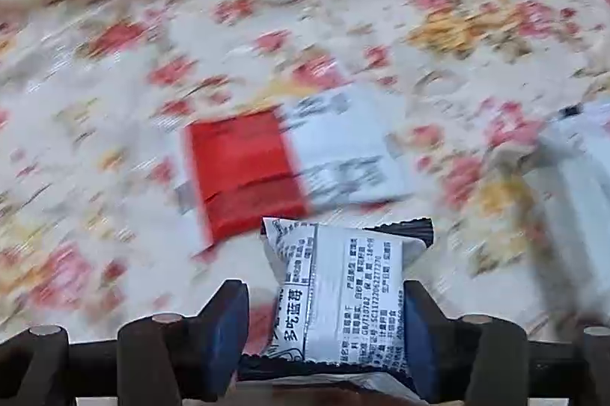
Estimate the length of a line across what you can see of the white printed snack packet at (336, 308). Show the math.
Real span ≈ 4.1 cm
Endpoints: (328, 381), (345, 227)
Span in the image = sqrt((345 - 328)^2 + (381 - 227)^2) = 155 px
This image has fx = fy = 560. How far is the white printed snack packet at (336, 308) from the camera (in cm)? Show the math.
Distance from the camera = focal length * real span / span in the image = 560 * 4.1 / 155 = 14.8 cm
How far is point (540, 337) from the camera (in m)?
0.17
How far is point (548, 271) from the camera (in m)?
0.18
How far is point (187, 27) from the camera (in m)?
0.23
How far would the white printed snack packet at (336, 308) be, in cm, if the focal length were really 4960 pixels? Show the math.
Distance from the camera = focal length * real span / span in the image = 4960 * 4.1 / 155 = 131.2 cm
